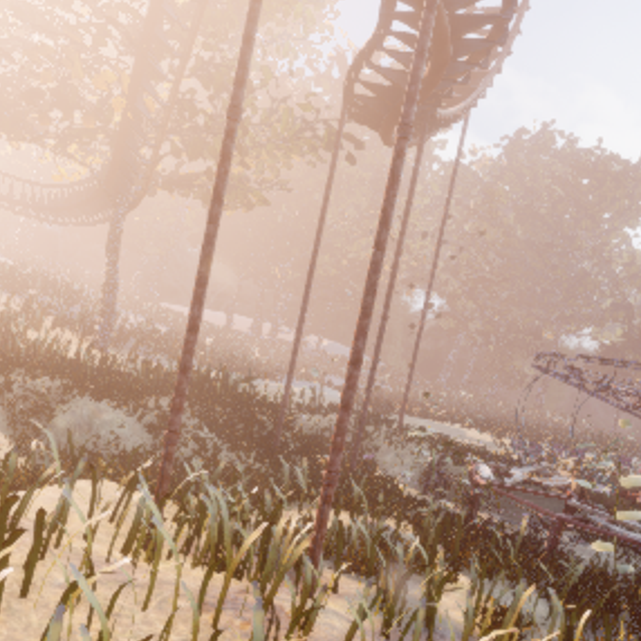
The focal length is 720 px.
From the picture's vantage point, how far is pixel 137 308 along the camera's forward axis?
5826cm

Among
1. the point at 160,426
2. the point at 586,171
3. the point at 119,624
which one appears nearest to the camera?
the point at 119,624

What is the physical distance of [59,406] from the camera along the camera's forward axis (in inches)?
602

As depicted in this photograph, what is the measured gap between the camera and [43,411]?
14.9m

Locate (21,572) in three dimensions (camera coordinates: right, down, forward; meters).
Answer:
(-2.75, 2.33, 6.25)

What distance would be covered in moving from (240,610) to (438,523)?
523cm

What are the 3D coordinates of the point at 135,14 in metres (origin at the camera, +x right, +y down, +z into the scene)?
(-6.02, -9.68, 24.36)

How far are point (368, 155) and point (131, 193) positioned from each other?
55.3m

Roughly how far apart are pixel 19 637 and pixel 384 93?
45.6 ft

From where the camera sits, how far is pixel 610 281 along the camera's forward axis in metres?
70.8

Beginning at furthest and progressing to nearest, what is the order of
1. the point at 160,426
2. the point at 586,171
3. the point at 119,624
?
1. the point at 586,171
2. the point at 160,426
3. the point at 119,624

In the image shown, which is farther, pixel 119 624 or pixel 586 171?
pixel 586 171

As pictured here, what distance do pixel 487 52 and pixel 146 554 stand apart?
1188 centimetres

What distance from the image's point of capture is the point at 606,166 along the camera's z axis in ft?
235

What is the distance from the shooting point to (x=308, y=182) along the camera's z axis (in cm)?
7099

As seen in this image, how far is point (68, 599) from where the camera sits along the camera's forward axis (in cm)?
494

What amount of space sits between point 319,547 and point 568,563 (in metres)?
6.51

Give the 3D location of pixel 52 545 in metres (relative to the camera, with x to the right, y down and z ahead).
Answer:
(-2.79, 2.36, 7.13)

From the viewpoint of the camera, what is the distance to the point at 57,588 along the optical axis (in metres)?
6.21

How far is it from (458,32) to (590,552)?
10758mm

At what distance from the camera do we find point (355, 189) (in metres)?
73.1

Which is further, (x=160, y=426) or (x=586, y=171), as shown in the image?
(x=586, y=171)
